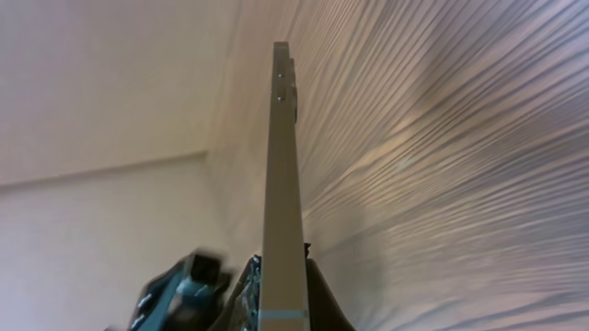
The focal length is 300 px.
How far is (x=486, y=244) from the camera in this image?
0.767 ft

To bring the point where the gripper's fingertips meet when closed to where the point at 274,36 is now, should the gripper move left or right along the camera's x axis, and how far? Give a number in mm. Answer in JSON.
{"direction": "left", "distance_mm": 26}

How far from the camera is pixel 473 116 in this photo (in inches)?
8.72

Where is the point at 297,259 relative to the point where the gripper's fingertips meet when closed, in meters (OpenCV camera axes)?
(0.002, -0.012, -0.025)

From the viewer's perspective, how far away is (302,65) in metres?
0.405

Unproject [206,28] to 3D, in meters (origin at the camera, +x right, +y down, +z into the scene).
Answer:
(-0.161, -0.257, 0.561)

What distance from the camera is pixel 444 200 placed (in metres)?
0.258

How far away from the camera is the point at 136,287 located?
82.1cm

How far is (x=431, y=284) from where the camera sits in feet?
0.951

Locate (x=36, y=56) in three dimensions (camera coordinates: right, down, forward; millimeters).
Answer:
(-423, -178, 490)

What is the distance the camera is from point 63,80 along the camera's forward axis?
549 mm

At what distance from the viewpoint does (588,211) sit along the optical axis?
6.94 inches

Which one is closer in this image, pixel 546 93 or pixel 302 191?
pixel 546 93

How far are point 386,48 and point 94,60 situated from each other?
52.0cm

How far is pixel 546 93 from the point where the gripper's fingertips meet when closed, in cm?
19.5

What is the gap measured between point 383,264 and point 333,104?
19.8 cm

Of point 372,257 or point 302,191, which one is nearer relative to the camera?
point 372,257

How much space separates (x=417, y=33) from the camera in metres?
0.247

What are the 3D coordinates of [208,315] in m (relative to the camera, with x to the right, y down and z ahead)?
(-0.084, 0.153, 0.299)

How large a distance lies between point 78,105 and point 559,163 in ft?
2.488

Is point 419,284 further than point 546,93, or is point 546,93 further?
point 419,284

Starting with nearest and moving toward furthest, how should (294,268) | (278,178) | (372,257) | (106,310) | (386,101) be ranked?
(294,268)
(278,178)
(386,101)
(372,257)
(106,310)

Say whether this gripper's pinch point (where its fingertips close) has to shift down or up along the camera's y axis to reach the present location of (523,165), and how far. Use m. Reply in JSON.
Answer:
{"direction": "up", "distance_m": 0.034}

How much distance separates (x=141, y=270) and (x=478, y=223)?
87.6 centimetres

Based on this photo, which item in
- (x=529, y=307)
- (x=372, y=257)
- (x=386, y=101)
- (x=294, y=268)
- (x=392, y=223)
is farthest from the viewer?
(x=372, y=257)

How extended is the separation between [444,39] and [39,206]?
3.431 ft

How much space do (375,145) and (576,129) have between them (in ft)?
0.534
